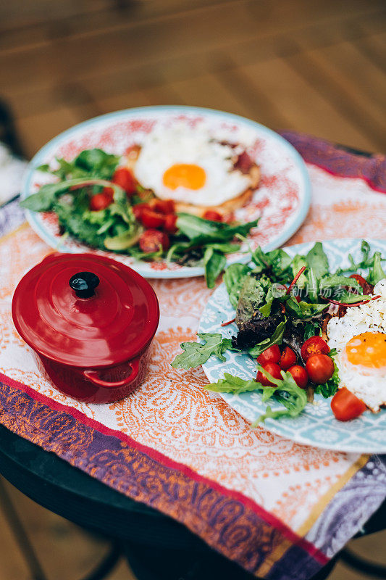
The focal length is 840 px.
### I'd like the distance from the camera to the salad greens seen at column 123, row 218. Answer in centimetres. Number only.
72.6

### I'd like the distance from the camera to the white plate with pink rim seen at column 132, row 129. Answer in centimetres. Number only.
86.5

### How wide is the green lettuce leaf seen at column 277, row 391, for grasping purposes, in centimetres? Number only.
3.7

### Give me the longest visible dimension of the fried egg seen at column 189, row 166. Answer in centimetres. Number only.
10.9

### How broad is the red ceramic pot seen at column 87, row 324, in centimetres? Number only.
10.8

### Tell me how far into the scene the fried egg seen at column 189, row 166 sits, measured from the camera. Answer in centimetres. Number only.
78.8

